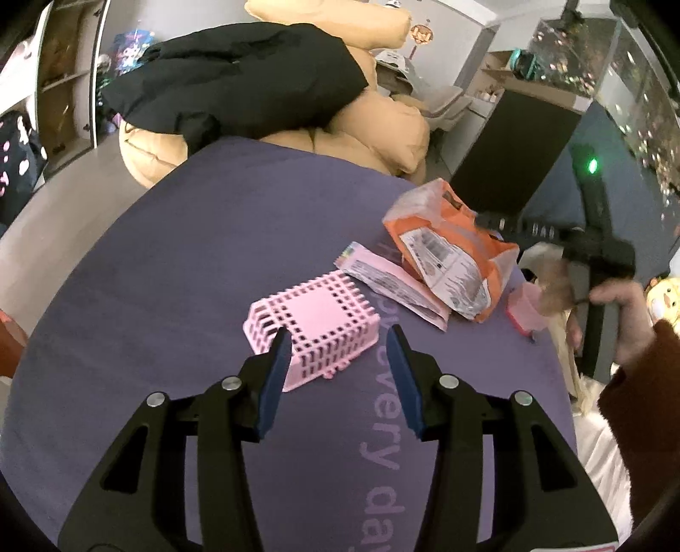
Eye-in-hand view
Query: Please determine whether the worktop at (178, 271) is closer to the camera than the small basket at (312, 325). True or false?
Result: false
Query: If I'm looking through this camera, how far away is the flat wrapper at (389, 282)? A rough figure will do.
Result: roughly 23cm
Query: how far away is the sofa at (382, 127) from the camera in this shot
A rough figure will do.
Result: roughly 50cm
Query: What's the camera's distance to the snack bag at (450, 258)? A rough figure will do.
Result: roughly 24cm
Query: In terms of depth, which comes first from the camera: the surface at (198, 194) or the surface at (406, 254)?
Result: the surface at (406, 254)
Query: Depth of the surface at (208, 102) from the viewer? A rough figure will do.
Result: roughly 33cm
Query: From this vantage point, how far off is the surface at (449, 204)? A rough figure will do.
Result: roughly 27cm
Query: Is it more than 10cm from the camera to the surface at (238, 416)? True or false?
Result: false
